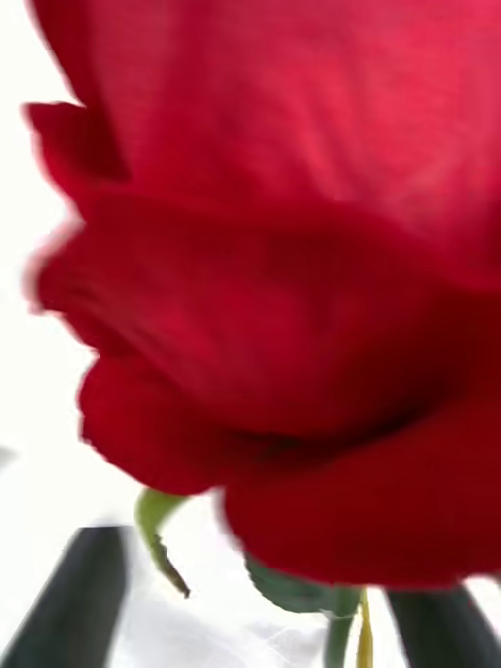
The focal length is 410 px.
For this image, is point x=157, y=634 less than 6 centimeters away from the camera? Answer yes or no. no
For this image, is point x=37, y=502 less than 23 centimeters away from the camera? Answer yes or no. yes
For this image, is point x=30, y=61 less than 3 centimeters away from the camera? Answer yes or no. no
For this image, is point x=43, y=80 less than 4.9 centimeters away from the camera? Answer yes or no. no
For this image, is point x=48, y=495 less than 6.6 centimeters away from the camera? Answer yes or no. no
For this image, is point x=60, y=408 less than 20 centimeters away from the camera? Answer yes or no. yes
